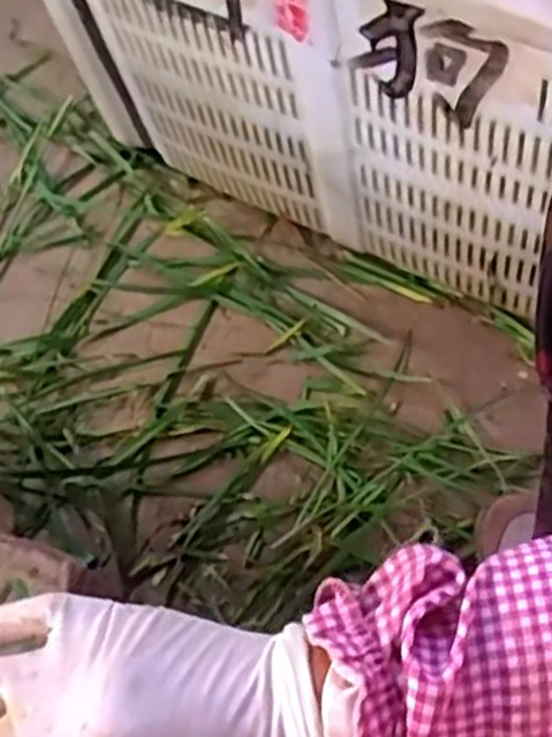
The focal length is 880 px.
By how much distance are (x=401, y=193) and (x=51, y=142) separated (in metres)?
0.416

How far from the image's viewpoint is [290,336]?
0.812 meters

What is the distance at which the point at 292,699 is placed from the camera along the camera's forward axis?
28.8 centimetres

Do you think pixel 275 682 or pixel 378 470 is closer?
pixel 275 682

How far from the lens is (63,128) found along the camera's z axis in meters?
0.969

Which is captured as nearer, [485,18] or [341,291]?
[485,18]

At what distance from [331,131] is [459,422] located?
262 millimetres

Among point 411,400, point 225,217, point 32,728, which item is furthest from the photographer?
point 225,217

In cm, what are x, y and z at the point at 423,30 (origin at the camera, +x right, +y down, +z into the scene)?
(9.4, -21.4, 55.8)

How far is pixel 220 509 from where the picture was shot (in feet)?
2.415

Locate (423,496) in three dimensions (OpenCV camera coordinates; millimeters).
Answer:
(121, 105, 711)

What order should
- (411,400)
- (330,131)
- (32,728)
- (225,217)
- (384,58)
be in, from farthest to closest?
1. (225,217)
2. (411,400)
3. (330,131)
4. (384,58)
5. (32,728)

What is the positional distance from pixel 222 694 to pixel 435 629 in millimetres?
74

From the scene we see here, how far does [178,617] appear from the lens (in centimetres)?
32.7

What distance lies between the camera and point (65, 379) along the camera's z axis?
2.663 ft

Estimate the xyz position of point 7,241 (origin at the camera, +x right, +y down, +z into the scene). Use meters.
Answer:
(-0.249, -0.120, 0.900)

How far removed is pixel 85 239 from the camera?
0.883 m

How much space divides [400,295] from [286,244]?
0.125m

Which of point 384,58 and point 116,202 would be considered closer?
point 384,58

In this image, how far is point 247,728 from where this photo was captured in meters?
0.282

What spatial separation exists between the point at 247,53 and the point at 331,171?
0.119m

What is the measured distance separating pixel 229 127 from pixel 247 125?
0.025m

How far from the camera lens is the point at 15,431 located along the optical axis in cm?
79.1
